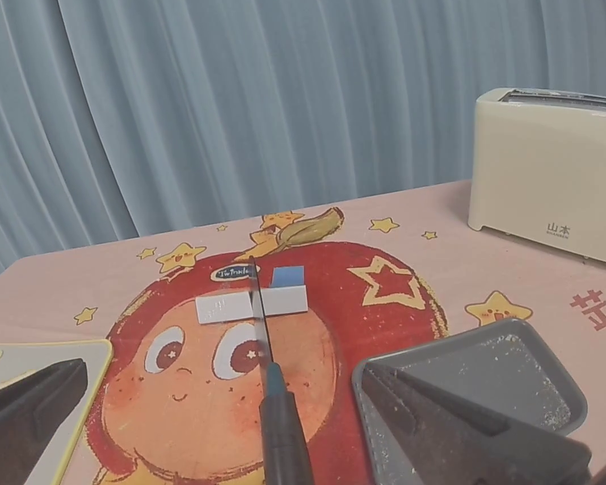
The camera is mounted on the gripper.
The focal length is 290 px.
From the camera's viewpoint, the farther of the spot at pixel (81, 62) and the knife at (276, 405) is the spot at pixel (81, 62).
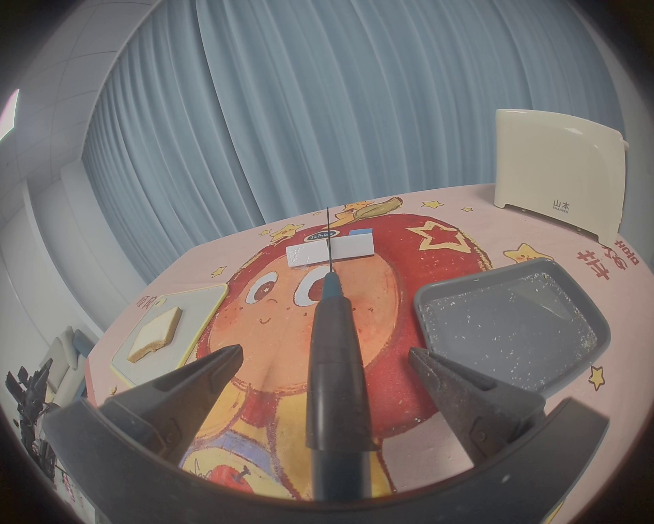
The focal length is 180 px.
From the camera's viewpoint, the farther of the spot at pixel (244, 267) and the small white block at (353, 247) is the spot at pixel (244, 267).
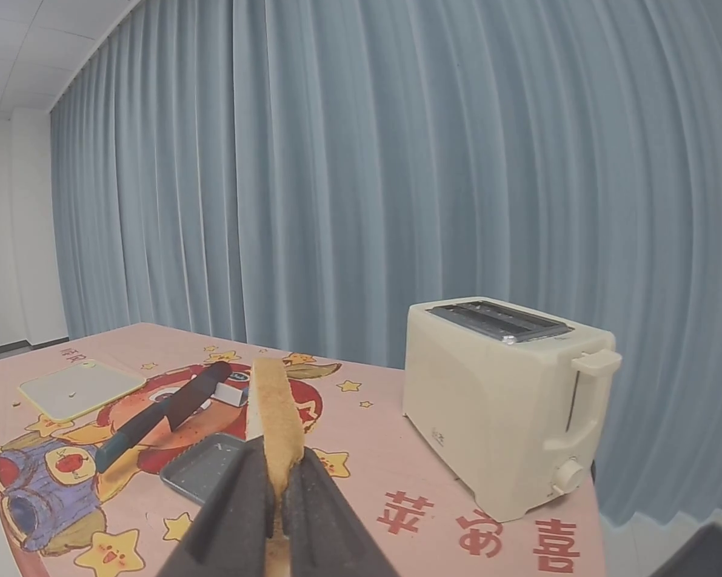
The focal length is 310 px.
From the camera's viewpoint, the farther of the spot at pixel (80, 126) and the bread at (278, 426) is the spot at pixel (80, 126).
